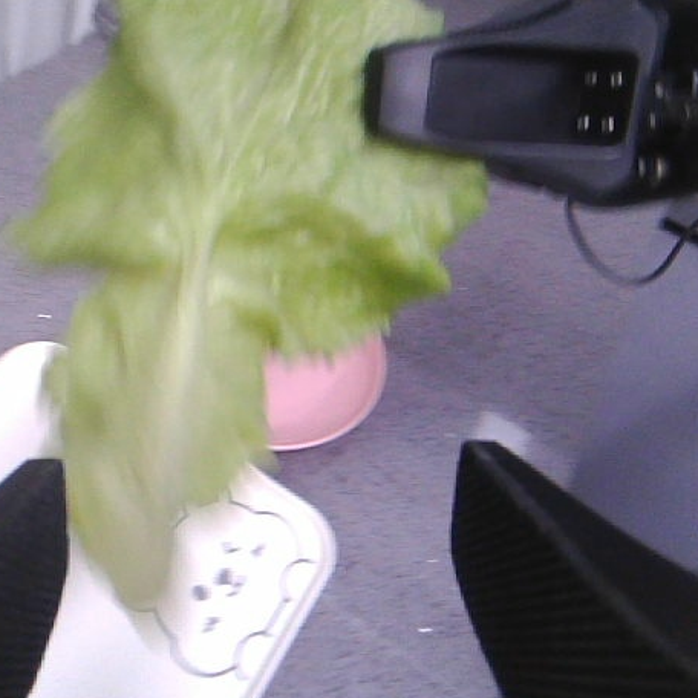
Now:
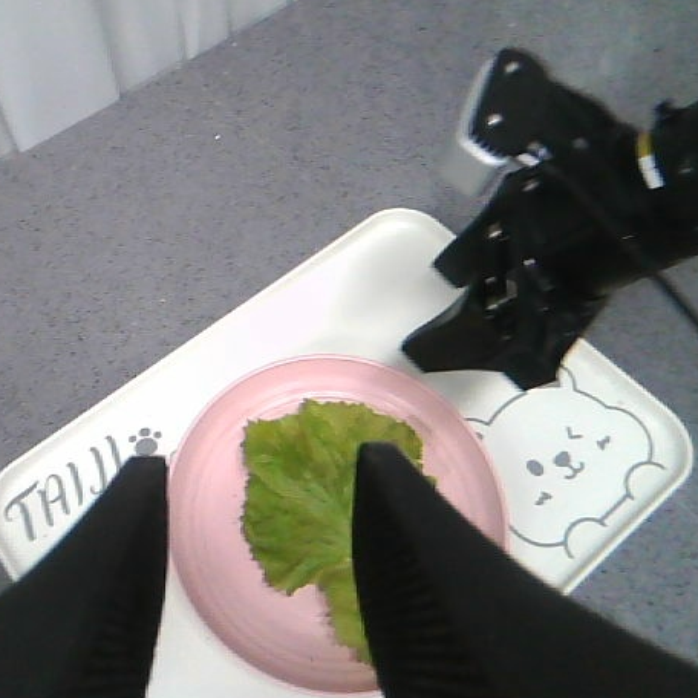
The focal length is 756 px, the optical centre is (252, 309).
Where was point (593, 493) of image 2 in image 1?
[246, 607]
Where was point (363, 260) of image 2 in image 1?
[2, 406]
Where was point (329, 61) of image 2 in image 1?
out of view
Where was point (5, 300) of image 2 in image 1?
out of view
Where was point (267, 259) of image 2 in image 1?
out of view
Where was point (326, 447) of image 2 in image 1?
out of view
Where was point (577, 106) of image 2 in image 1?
moved
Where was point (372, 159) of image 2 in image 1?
[6, 296]
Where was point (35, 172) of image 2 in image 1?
out of view
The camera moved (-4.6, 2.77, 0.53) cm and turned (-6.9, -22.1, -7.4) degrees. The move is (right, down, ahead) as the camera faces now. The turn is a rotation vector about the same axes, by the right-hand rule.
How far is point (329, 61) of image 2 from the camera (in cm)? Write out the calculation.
Match in image 1: out of view, so can't triangulate
Depth by eye: about 68.9 cm
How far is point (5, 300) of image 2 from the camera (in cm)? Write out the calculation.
Match in image 1: out of view, so can't triangulate
Depth by eye: about 56.0 cm
